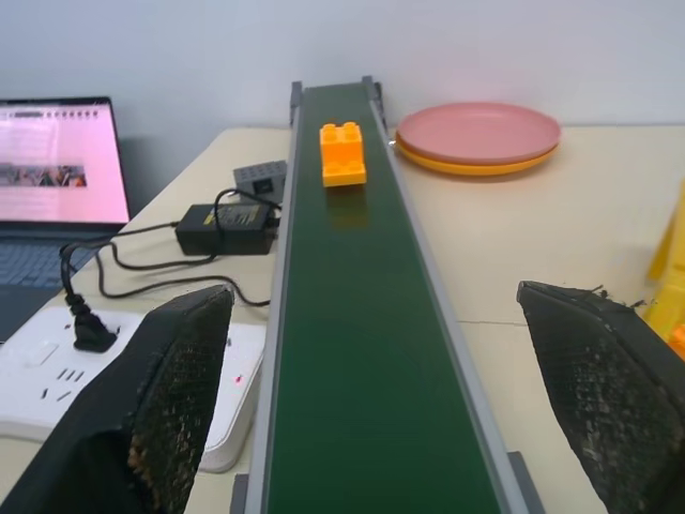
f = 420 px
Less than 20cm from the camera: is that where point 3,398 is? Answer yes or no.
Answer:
No
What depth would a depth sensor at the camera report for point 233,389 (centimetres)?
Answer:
Maybe 25.3cm.
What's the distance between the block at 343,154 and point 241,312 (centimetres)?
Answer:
It comes to 15.5cm.
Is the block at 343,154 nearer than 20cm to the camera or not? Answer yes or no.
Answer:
No
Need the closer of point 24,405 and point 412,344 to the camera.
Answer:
It's point 412,344.
